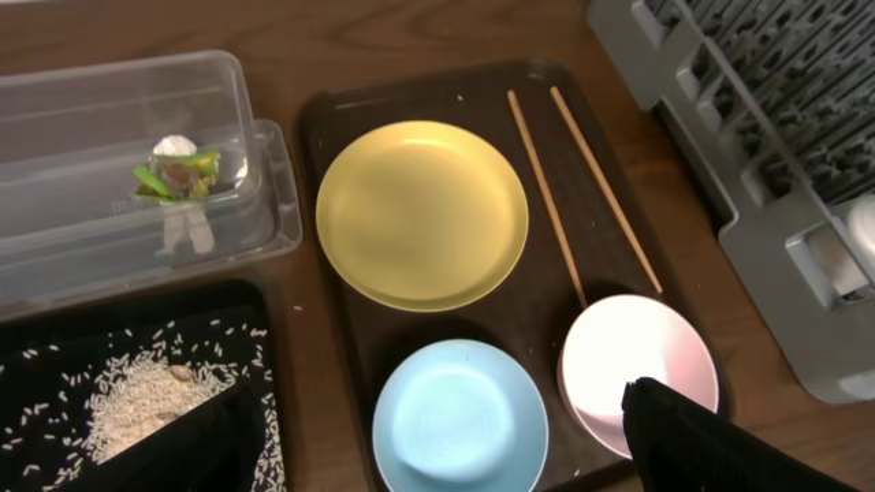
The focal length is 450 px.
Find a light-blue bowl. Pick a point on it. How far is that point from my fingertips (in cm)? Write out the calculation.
Where the fingertips would meet: at (437, 404), depth ≈ 9.5 cm
Light-blue bowl: at (460, 417), depth ≈ 33.4 cm
Forward = object depth - fingertip depth = 33.4 - 9.5 = 23.9 cm
Right of the fingertips ≈ 1.5 cm
Down from the fingertips ≈ 9.5 cm
Distance = √(forward² + right² + down²) = √(23.9² + 1.5² + 9.5²) = 25.8 cm
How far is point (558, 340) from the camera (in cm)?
37.4
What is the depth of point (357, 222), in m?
0.39
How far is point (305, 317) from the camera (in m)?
0.36
